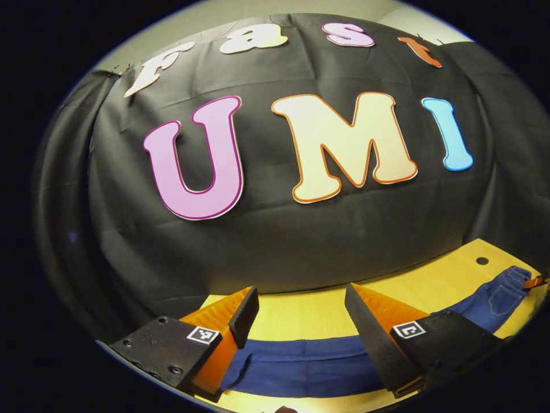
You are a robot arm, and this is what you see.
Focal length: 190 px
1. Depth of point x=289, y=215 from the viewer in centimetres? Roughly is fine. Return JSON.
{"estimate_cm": 42}
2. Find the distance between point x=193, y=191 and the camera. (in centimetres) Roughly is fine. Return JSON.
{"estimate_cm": 41}
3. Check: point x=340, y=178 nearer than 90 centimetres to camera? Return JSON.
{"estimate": true}
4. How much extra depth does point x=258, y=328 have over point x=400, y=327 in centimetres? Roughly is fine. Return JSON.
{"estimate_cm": 36}
